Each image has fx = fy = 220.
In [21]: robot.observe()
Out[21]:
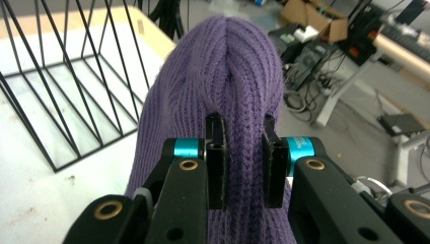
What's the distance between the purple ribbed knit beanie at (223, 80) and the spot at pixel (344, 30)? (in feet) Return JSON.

{"value_ft": 9.0}

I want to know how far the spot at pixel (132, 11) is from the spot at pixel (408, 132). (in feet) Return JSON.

{"value_ft": 7.0}

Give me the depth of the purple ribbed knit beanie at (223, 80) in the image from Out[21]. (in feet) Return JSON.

{"value_ft": 0.3}

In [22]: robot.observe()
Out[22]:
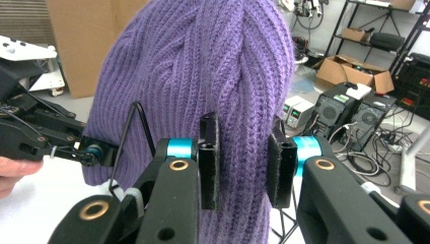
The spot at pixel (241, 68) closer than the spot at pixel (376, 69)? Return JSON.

{"value": true}

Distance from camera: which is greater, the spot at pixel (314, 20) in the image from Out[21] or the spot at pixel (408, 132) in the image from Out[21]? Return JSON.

{"value": "spot at pixel (314, 20) in the image from Out[21]"}

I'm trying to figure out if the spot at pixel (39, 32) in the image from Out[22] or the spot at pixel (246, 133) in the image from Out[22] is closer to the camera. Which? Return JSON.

{"value": "spot at pixel (246, 133) in the image from Out[22]"}

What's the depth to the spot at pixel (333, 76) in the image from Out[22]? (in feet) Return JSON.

{"value_ft": 7.4}

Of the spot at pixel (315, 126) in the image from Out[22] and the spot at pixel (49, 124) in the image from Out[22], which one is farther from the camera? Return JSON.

{"value": "spot at pixel (315, 126) in the image from Out[22]"}

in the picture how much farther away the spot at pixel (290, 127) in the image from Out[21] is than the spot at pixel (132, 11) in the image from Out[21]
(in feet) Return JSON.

{"value_ft": 2.9}

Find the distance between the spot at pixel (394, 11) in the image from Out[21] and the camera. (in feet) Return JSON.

{"value_ft": 4.2}

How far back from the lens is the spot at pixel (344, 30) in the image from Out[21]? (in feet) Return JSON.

{"value_ft": 7.5}

